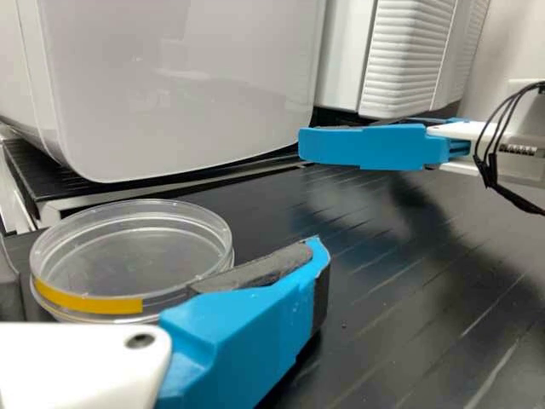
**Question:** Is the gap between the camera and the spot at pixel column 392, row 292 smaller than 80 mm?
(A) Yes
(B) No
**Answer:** (B) No

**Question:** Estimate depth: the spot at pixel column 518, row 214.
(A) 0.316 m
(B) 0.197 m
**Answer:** (A) 0.316 m

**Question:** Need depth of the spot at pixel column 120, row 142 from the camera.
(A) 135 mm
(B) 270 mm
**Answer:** (B) 270 mm

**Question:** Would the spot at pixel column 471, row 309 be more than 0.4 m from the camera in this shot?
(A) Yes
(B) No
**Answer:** (B) No

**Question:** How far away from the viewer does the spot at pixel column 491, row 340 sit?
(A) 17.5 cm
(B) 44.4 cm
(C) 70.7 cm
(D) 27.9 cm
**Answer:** (A) 17.5 cm

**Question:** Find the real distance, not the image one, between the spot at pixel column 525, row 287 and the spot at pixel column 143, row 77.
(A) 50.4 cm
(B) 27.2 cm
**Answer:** (B) 27.2 cm

